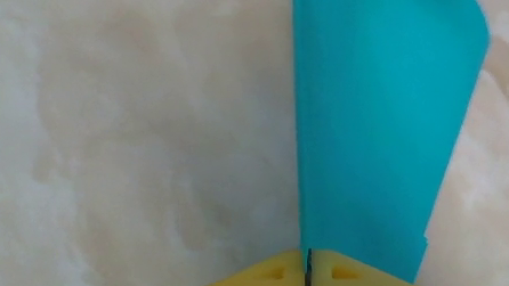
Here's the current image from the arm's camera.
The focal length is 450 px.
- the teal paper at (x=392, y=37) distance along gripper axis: 0.08 meters
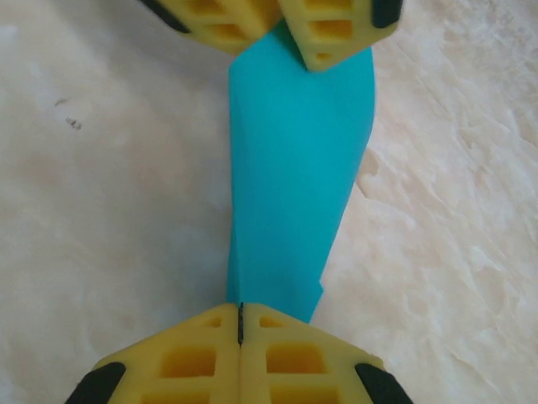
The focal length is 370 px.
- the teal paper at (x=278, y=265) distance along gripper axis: 0.03 meters
